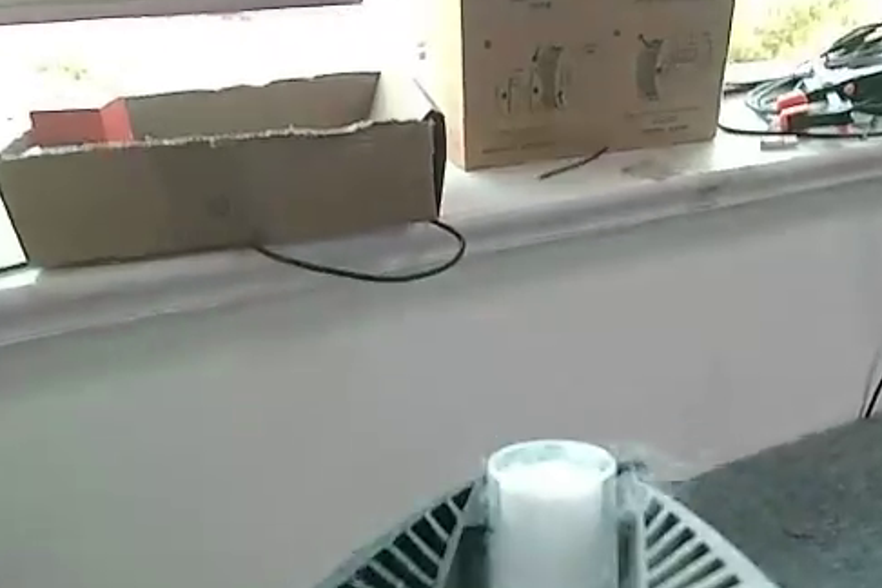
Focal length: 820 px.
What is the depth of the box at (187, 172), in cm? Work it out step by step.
Real size ≈ 18.6 cm
Opposite edges: (0, 193), (443, 144)
Size in pixels = √((443 − 0)² + (193 − 144)²) = 446 px
Distance from the camera = focal length × real size ÷ size in pixels = 820 × 18.6 ÷ 446 = 34.2 cm
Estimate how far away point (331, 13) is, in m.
0.78
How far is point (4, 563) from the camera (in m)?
0.43
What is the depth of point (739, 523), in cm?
62.6
